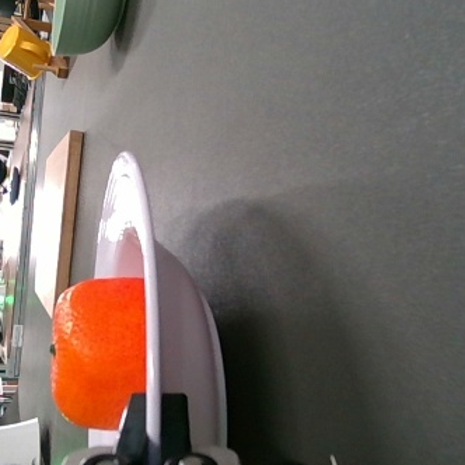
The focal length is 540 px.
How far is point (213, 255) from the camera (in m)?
0.248
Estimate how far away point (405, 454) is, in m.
0.128
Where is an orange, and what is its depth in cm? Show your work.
Pixel: (98, 369)
Opposite edges: (98, 279), (98, 427)
Apparent size = 427 - 279 = 148 px
True size: about 5.7 cm
Distance from the camera = focal length * true size / apparent size = 540 * 5.7 / 148 = 20.8 cm
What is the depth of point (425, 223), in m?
0.129
